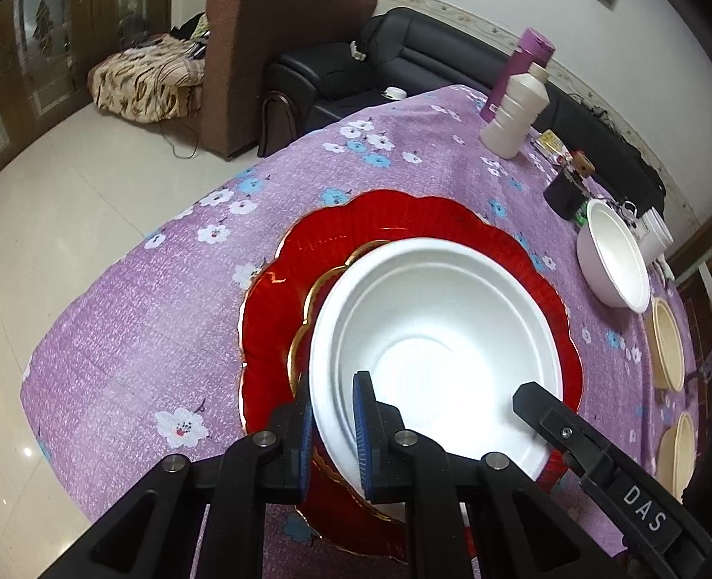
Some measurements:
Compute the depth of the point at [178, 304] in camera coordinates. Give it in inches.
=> 5.8 in.
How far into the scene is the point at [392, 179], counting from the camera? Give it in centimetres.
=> 25.1 cm.
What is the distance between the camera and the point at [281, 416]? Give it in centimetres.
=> 8.9 cm.
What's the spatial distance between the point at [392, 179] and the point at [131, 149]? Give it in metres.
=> 1.768 m.
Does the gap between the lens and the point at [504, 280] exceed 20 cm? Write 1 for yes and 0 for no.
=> 0
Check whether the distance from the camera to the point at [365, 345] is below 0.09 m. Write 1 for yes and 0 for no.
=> 0
